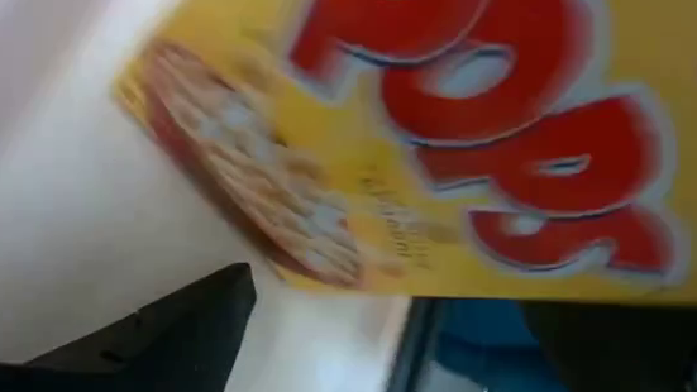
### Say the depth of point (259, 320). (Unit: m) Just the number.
0.134

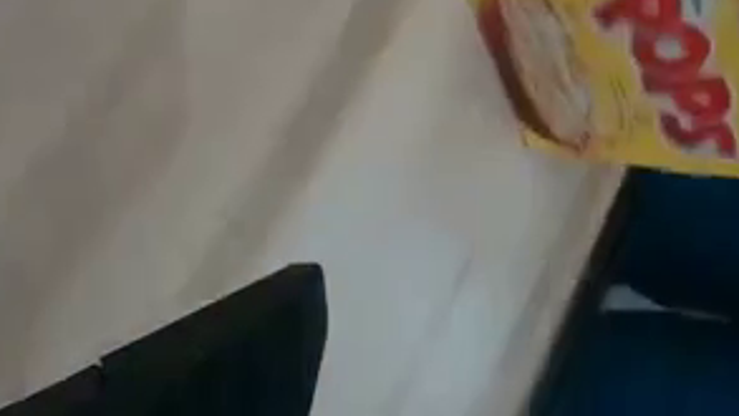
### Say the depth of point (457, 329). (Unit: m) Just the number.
0.326

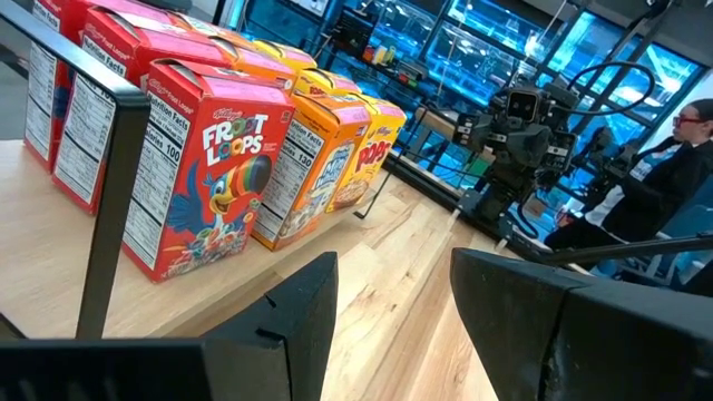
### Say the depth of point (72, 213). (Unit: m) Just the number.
0.217

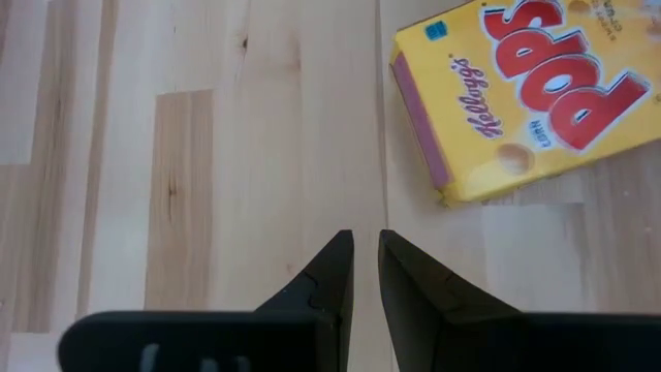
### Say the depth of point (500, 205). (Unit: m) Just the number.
0.151

